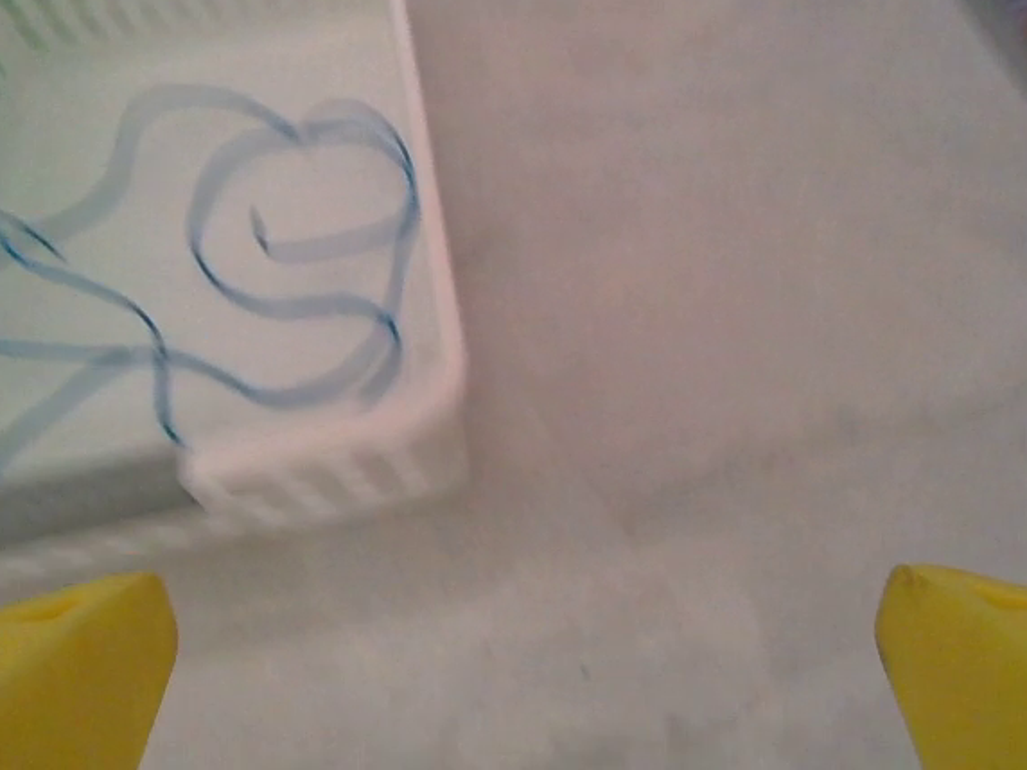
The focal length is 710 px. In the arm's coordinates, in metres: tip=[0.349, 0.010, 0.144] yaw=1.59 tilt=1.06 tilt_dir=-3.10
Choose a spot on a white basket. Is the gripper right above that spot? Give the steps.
White basket: at (275, 6)
Going straight down, the gripper lands at: (547, 719)
Error right in the image: about -0.125 m
Error up in the image: about 0.315 m
Image right, in the arm's axes = (cos(yaw), sin(yaw)) = (cos(1.59), sin(1.59)) = (-0.019, 1.000)
Image up, in the arm's axes = (-sin(yaw), cos(yaw)) = (-1.000, -0.019)
Move = error right * image right + error up * image up = -0.125 * (-0.019, 1.000) + 0.315 * (-1.000, -0.019) = (-0.313, -0.131) m
New position = tip + move = (0.349, 0.010) + (-0.313, -0.131) = (0.036, -0.121) m
Length of the move = sqrt((-0.313)^2 + (-0.131)^2) = 0.339 m
Lined up (within 0.02 m)? 0.339 >= 0.02, so no
